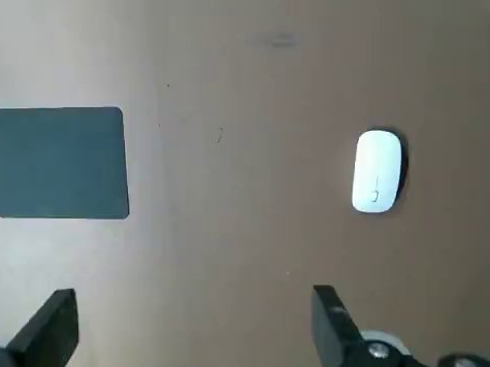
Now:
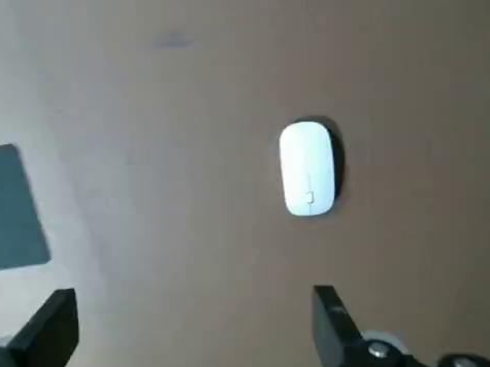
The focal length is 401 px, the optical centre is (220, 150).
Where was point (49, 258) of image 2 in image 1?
[127, 214]
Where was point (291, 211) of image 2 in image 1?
[355, 206]
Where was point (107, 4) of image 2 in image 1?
[230, 1]
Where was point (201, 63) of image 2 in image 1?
[301, 65]
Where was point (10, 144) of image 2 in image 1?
[116, 108]
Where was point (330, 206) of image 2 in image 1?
[390, 206]
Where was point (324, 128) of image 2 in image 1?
[397, 138]
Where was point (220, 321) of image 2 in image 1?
[269, 295]
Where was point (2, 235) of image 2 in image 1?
[88, 187]
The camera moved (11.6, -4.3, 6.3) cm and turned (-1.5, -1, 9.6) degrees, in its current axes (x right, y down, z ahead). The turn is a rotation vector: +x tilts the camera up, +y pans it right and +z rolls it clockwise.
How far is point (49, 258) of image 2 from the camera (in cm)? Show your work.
Same point in image 1: (127, 214)
Lens distortion: small
With the camera's turn undone = (127, 214) rotated by (1.5, 1, -9.6) degrees = (146, 217)
Disparity in x = 146 - 49 = 97 px
Pixels from centre = 146 - 220 = -74 px
Depth = (focal length · move right - pixels from centre · move ahead) / disparity = (401 · 11.6 - (-74) · 6.3) / 97 = (4651.6 - (-466.2)) / 97 = 5117.8 / 97 = 52.8 cm
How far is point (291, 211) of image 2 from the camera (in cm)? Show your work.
Same point in image 1: (355, 206)
Lens distortion: small
With the camera's turn undone = (355, 206) rotated by (1.5, 1, -9.6) degrees = (369, 172)
Disparity in x = 369 - 291 = 78 px
Pixels from centre = 369 - 220 = 149 px
Depth = (focal length · move right - pixels from centre · move ahead) / disparity = (401 · 11.6 - 149 · 6.3) / 78 = (4651.6 - 938.7) / 78 = 3712.9 / 78 = 47.6 cm
